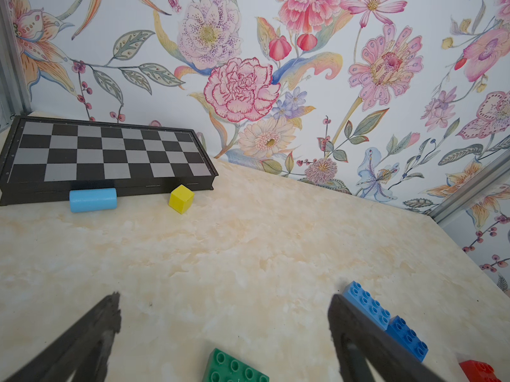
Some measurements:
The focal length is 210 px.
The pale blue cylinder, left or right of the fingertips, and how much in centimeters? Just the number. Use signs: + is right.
-19.1
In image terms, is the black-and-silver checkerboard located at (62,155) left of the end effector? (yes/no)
Yes.
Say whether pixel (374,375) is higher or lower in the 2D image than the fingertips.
Lower.
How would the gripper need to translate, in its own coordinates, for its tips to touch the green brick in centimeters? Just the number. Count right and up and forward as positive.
0.2, -16.1, 5.1
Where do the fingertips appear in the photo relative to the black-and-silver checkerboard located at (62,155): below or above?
Below.
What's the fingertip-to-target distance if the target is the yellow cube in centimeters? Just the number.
27.0
